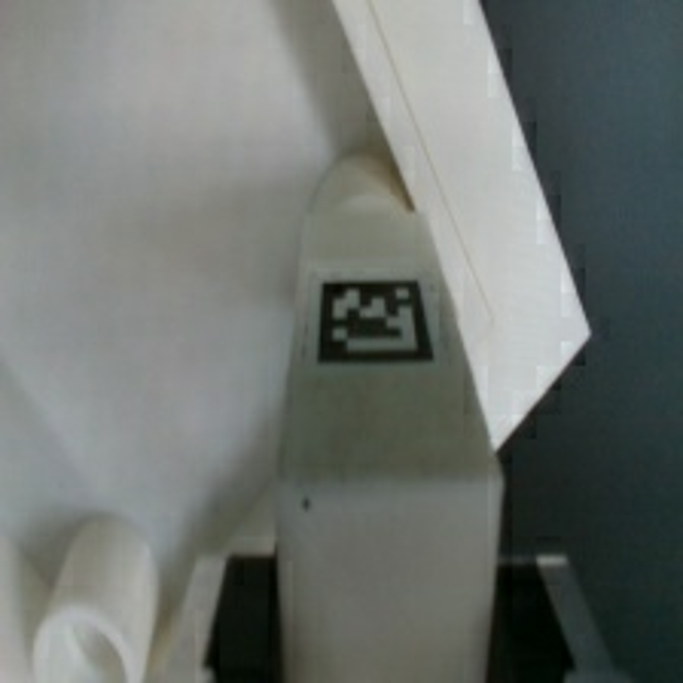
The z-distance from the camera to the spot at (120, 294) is 16cm.
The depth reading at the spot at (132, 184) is 15cm.
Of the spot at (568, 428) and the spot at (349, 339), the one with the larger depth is the spot at (568, 428).
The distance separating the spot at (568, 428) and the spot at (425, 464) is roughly 13cm.
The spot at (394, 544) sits 6cm from the camera.
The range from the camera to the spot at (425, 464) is 6cm.
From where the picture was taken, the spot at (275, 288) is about 16cm away.
